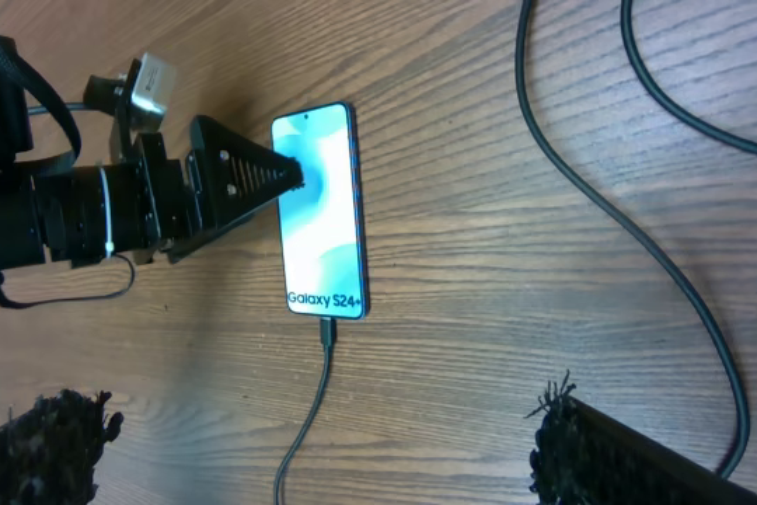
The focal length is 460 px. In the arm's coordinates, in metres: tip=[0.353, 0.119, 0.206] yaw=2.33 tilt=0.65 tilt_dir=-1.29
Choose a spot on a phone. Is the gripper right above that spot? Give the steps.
Phone: at (321, 209)
Where the gripper would land: (530, 265)
Gap right in the image: about -0.149 m
Gap up in the image: about 0.029 m
Image right, in the arm's axes = (cos(yaw), sin(yaw)) = (cos(2.33), sin(2.33)) = (-0.688, 0.725)
Image up, in the arm's axes = (-sin(yaw), cos(yaw)) = (-0.725, -0.688)
Move = gap right * image right + gap up * image up = -0.149 * (-0.688, 0.725) + 0.029 * (-0.725, -0.688) = (0.081, -0.128) m
Target = tip + move = (0.353, 0.119) + (0.081, -0.128) = (0.434, -0.009) m
Distance to move = sqrt(0.081^2 + (-0.128)^2) = 0.151 m
Lined up (within 0.02 m)? 0.151 >= 0.02, so no
